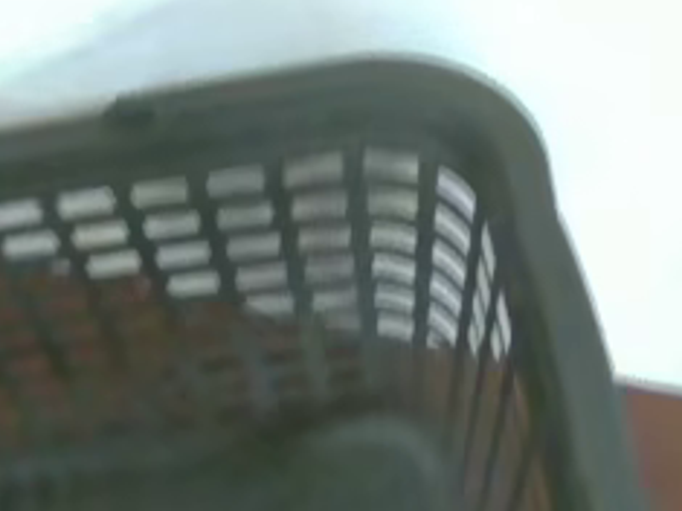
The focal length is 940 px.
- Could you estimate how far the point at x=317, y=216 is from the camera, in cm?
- 46.3 cm
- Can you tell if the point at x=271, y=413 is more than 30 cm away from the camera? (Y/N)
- Y
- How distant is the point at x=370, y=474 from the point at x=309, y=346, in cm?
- 8.9 cm
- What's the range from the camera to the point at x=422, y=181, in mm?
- 435 mm
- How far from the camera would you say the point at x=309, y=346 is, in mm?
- 540 mm
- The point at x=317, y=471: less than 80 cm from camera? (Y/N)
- Y
